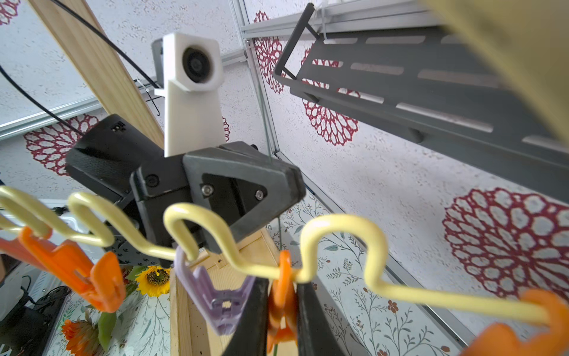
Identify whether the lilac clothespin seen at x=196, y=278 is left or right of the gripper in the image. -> left
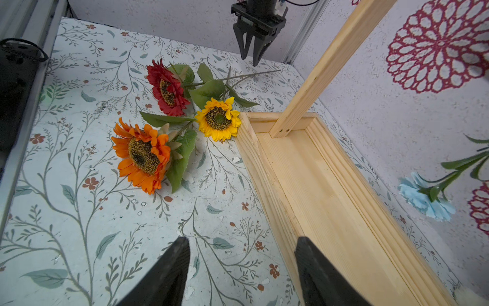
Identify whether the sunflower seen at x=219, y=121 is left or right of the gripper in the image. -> left
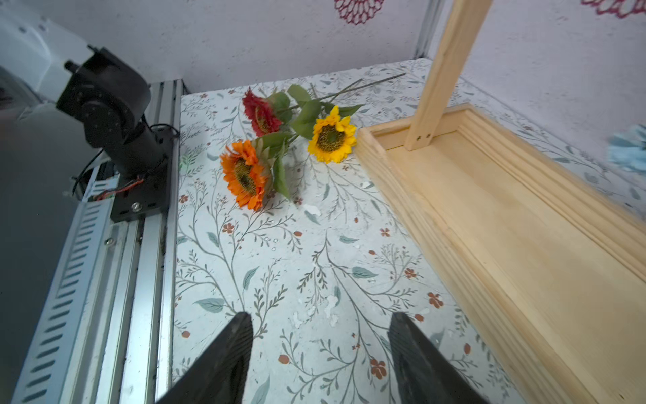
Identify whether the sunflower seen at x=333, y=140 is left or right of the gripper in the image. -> right
